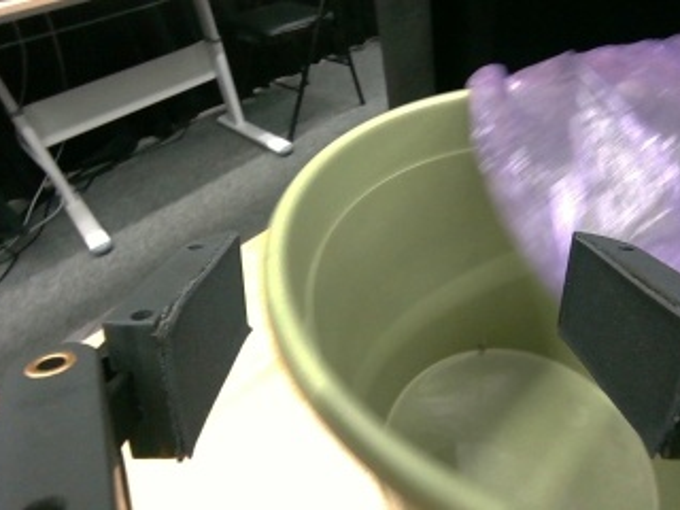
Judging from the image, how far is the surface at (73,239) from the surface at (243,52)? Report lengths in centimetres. 106.5 centimetres or so.
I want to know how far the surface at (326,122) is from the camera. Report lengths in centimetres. That's 204.7 centimetres.
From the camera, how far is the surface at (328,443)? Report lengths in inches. It's 12.3 inches away.
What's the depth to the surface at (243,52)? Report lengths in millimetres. Depth: 2065 millimetres.
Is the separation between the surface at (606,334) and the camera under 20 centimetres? Yes
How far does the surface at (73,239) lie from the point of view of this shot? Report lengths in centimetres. About 164.2 centimetres from the camera.
